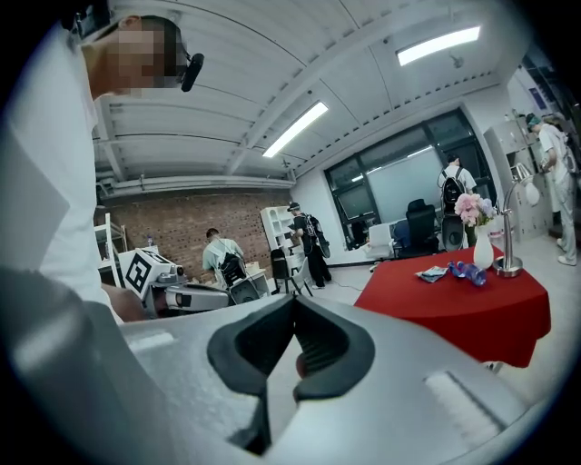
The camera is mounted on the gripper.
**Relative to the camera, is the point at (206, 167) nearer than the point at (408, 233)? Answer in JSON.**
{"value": false}

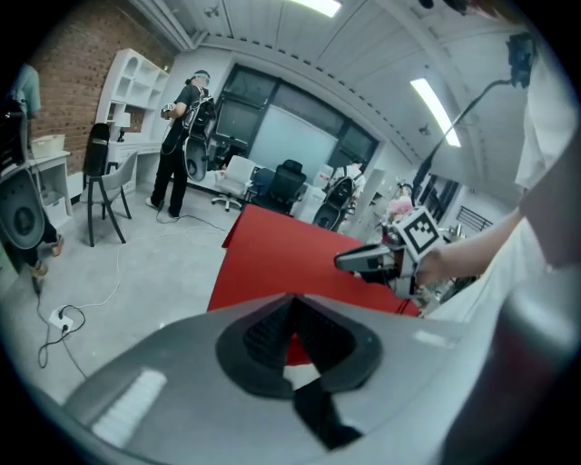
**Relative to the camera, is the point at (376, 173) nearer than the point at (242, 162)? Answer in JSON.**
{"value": false}

